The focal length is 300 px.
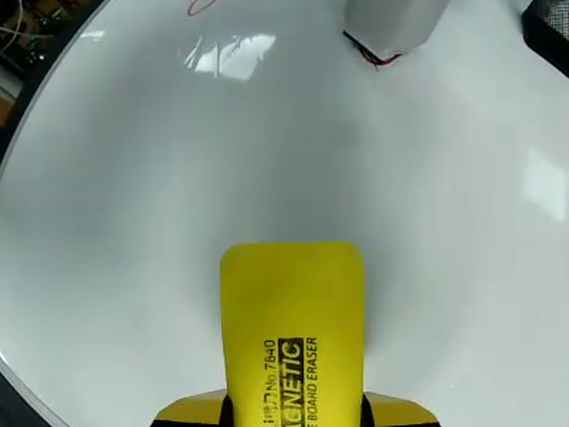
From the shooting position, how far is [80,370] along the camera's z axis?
153mm

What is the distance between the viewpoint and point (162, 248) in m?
0.164

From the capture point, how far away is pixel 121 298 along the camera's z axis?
0.527 ft

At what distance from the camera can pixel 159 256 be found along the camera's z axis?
0.163 meters

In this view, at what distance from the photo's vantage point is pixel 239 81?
18.4 cm

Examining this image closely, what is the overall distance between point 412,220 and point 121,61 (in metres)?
0.255

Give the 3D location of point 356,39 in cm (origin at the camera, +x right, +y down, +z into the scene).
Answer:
(4.7, -12.2, 17.6)

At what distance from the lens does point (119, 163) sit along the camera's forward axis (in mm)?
181

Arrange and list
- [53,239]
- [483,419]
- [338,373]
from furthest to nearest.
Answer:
[53,239] → [483,419] → [338,373]

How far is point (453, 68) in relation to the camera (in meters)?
0.174

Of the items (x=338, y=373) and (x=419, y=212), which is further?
(x=419, y=212)

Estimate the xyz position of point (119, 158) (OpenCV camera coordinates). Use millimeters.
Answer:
(-112, -42, 182)

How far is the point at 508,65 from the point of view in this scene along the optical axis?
0.567 ft

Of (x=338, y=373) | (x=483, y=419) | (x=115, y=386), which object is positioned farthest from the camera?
(x=115, y=386)

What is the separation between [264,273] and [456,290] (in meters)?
0.115

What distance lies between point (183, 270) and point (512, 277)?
0.197 metres

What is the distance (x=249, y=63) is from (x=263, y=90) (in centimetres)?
2.8

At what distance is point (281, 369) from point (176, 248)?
10.3cm

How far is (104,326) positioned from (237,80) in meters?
0.182

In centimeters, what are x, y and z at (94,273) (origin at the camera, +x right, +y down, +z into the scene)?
(-12.6, 3.4, 16.6)

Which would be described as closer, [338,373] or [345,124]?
[338,373]

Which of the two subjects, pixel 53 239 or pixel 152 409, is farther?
pixel 53 239

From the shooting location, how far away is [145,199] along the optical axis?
0.565 feet
